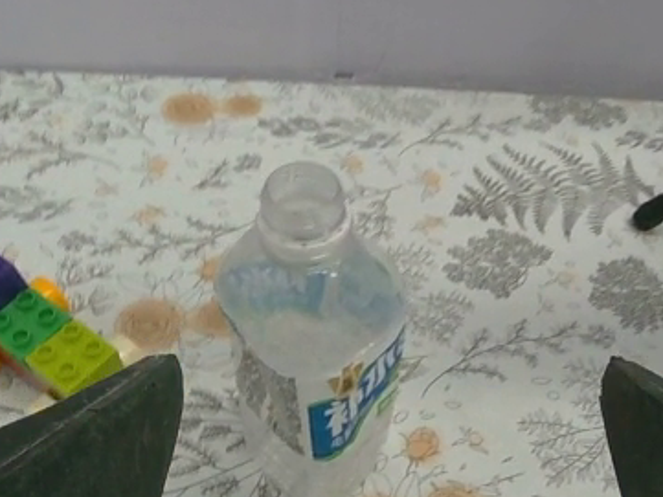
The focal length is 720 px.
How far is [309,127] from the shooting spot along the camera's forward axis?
55.7 centimetres

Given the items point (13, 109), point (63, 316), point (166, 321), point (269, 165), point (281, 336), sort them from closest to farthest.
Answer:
point (281, 336), point (63, 316), point (166, 321), point (269, 165), point (13, 109)

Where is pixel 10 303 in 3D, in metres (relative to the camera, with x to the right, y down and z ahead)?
(-0.163, 0.029, 0.381)

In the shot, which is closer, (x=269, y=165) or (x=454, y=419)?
(x=454, y=419)

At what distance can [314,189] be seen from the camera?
237mm

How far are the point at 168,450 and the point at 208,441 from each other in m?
0.249

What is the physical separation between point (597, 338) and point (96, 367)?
0.286 m

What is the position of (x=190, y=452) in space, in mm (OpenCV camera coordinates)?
(-73, 107, 379)

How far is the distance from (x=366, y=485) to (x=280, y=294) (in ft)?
0.532

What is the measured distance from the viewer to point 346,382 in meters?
0.261

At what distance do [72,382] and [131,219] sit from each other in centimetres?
16.0

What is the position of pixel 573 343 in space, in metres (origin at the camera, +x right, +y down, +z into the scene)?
(0.147, 0.058, 0.424)

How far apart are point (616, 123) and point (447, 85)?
0.141 meters

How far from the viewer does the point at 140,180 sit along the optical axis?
1.694ft

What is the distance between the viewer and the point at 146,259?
468 millimetres

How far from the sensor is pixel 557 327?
43.3 cm

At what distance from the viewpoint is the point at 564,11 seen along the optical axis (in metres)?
0.550

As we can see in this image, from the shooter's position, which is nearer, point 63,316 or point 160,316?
point 63,316

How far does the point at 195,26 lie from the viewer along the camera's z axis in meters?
0.572

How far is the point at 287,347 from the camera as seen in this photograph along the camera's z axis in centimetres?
25.3

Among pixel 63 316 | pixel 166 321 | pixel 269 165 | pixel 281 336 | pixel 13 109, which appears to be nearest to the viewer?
pixel 281 336

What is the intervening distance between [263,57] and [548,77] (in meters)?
0.234
